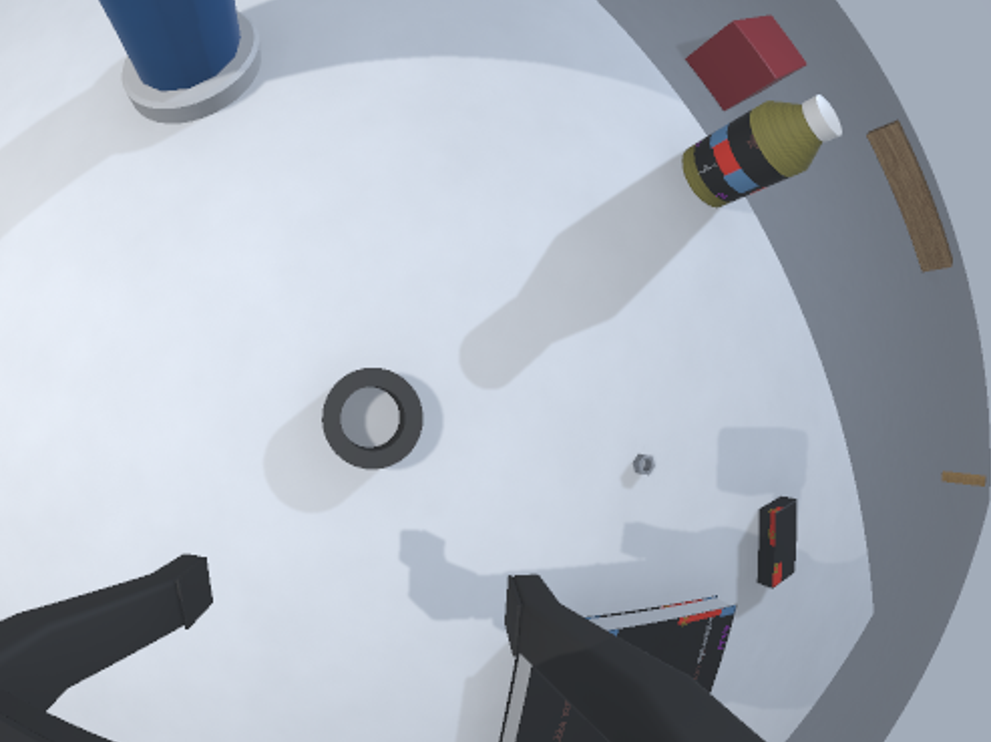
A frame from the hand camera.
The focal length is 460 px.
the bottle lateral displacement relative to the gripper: 238 mm right
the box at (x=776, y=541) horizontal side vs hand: right
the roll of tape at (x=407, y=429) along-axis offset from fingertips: 113 mm
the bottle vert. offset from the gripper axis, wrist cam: 214 mm up
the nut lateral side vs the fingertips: right
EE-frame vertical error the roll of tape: 32 mm up
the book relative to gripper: 105 mm right; 176 mm down; 118 mm forward
